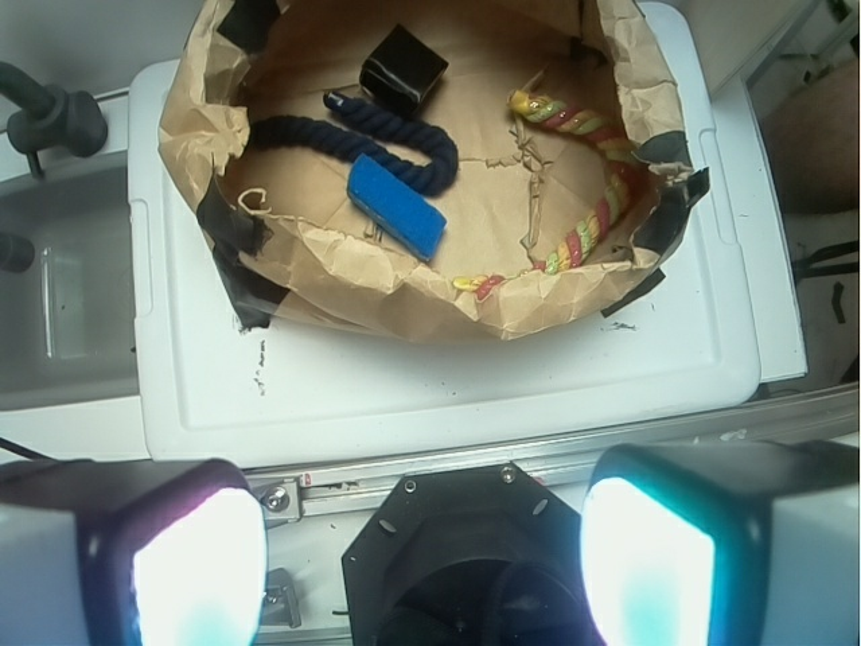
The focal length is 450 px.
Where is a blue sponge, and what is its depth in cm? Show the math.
Position in the image: (390, 202)
Opposite edges: (351, 170), (438, 243)
Span in pixels = √((438 - 351)² + (243 - 170)²) = 114 px
Real span ≈ 7.1 cm
Depth = focal length · real span / span in pixels = 450 · 7.1 / 114 = 28.0 cm
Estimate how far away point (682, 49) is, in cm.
30.3
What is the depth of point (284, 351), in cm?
29.4
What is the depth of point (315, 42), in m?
0.295
